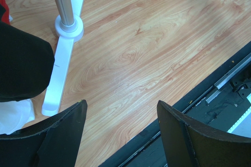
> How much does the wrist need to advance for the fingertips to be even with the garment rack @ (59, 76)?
Looks like 12.5cm.
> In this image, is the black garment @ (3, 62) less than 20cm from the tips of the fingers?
Yep.
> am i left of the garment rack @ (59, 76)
Nope.
